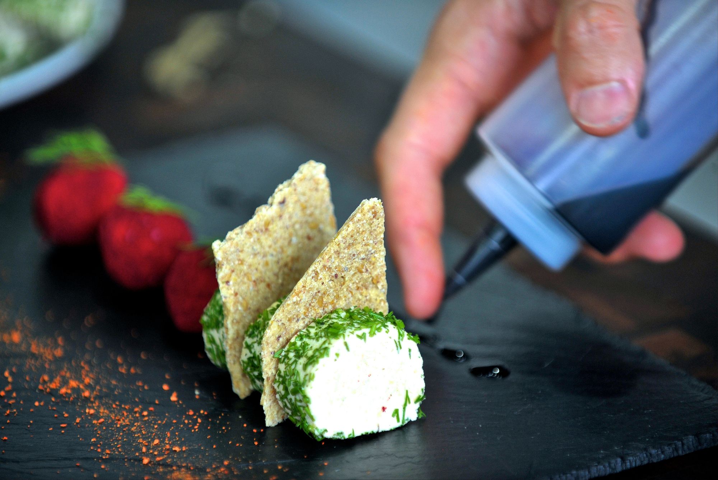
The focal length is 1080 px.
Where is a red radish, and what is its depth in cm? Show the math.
Position in the image: (76, 186)
Edges: (61, 243), (90, 130)
Size in pixels = √((90 − 61)² + (243 − 130)²) = 117 px
Real size ≈ 3.7 cm
Depth = focal length × real size ÷ size in pixels = 1080 × 3.7 ÷ 117 = 34.2 cm
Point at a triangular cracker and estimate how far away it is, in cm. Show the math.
Position in the image: (270, 255)
Edges: (233, 389), (319, 163)
Size in pixels = √((319 − 233)² + (389 − 163)²) = 242 px
Real size ≈ 6.2 cm
Depth = focal length × real size ÷ size in pixels = 1080 × 6.2 ÷ 242 = 27.7 cm
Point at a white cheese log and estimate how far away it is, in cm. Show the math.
Position in the image: (350, 375)
Edges: (275, 386), (422, 363)
Size in pixels = √((422 − 275)² + (386 − 363)²) = 149 px
Real size ≈ 3.5 cm
Depth = focal length × real size ÷ size in pixels = 1080 × 3.5 ÷ 149 = 25.4 cm
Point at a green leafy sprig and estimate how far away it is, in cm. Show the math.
Position in the image: (74, 148)
Edges: (25, 152), (111, 146)
Size in pixels = √((111 − 25)² + (152 − 146)²) = 86 px
Real size ≈ 2.8 cm
Depth = focal length × real size ÷ size in pixels = 1080 × 2.8 ÷ 86 = 35.2 cm
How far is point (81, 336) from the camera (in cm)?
30.5
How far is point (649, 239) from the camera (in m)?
0.351
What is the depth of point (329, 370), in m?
0.252
